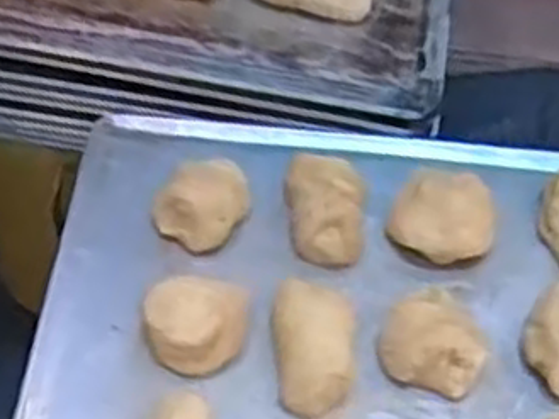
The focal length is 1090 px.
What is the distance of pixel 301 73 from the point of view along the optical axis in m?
0.60

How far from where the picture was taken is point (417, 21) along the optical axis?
2.047 ft

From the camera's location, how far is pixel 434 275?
55.0 centimetres

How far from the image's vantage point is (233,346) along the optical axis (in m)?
0.51

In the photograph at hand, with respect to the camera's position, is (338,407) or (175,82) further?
(175,82)

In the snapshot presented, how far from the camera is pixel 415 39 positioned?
61.5cm

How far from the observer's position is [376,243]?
1.842 ft

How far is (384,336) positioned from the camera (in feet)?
1.71

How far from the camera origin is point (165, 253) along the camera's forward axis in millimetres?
553

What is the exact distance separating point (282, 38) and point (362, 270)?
146 mm

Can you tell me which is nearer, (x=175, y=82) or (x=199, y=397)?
(x=199, y=397)

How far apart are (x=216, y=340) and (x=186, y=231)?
7.1 centimetres

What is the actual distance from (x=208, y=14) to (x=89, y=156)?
0.11 meters

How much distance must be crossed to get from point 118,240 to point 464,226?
176mm

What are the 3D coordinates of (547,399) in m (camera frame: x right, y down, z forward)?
(0.126, 0.090, 0.509)

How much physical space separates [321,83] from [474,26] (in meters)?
0.61

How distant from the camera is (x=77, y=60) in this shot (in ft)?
1.94

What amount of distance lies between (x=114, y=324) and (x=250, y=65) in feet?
0.54

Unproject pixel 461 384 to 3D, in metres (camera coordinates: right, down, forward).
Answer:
(0.085, 0.082, 0.507)

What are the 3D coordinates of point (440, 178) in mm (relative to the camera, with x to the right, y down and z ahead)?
(81, -15, 548)
